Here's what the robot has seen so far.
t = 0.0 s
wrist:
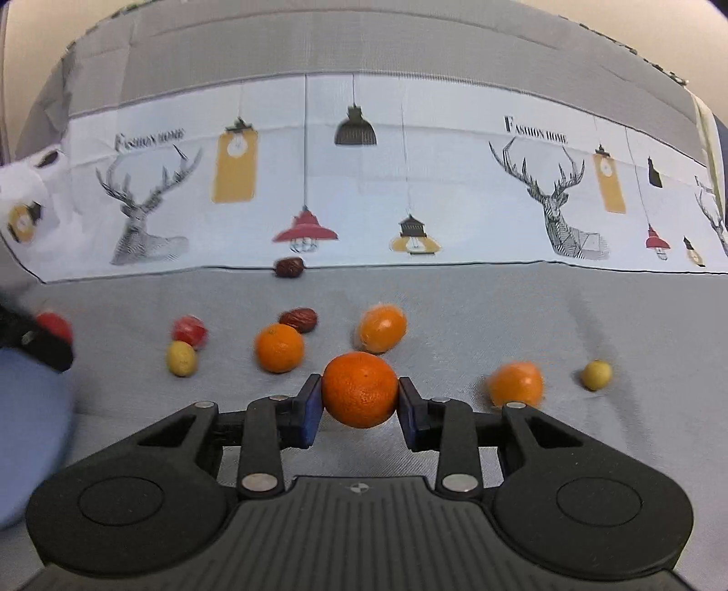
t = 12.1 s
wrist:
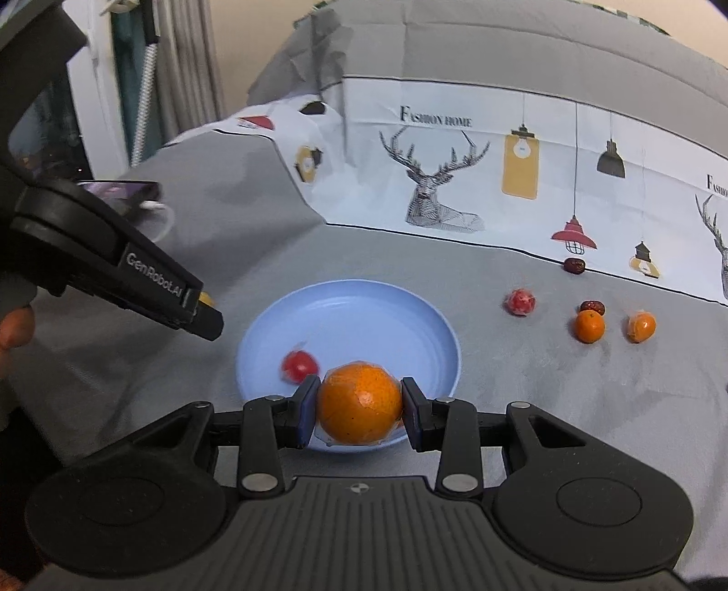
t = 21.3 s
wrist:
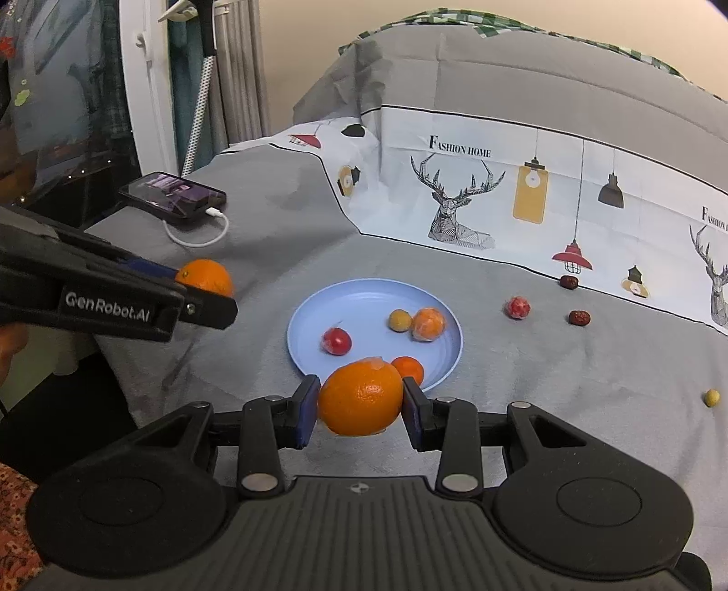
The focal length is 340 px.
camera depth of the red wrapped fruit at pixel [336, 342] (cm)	36.9
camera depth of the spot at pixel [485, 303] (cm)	46.1
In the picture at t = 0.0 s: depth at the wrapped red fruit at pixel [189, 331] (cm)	25.2
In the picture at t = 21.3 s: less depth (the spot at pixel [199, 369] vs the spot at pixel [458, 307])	spot at pixel [199, 369]
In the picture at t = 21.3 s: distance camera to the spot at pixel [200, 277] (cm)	17.2
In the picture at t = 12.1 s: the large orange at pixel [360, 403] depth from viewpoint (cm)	11.7
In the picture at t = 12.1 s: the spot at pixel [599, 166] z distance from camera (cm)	43.2
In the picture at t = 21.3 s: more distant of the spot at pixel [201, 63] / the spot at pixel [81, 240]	spot at pixel [201, 63]
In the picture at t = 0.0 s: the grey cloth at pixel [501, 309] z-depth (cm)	31.2
